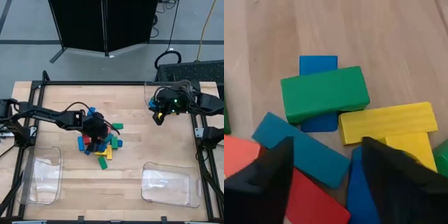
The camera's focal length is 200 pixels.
Question: Fingertips: closer than 0.1 meters to the yellow block @ 389,121?
A) No B) Yes
Answer: B)

Question: Along the direction of approach, how far does the teal-blue block @ 302,151 lie ahead of the tips?
A) 0.15 meters B) 0.07 meters C) 0.03 meters
Answer: C)

Question: how far should the hand go to the side and up or down to be in front of the teal-blue block @ 302,151
Answer: 0.02 meters left and 0.02 meters down.

Question: How far would the fingers have to move in a straight line to touch the green block @ 325,93?
A) 0.08 meters B) 0.05 meters
Answer: B)

